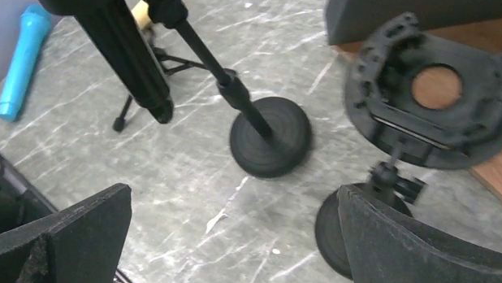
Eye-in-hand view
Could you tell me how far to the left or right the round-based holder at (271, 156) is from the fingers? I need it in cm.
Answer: 3.7 to the right
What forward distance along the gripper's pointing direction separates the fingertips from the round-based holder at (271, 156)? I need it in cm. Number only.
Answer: 19.1
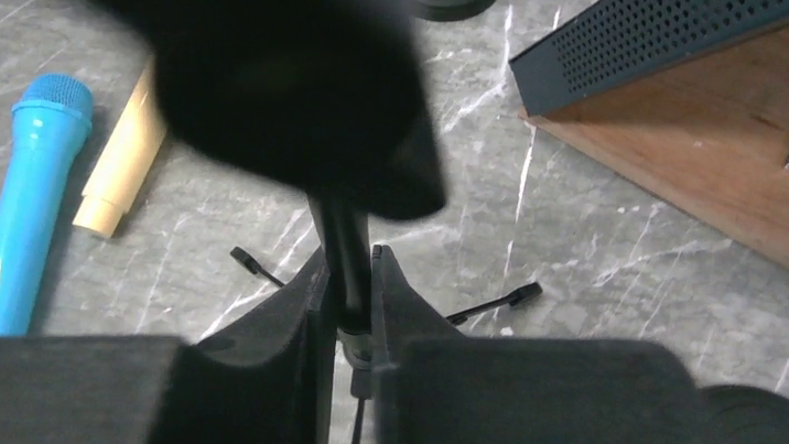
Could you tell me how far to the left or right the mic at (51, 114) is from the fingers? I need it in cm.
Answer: 22.2 to the left
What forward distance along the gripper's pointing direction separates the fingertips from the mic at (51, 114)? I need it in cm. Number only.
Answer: 17.6
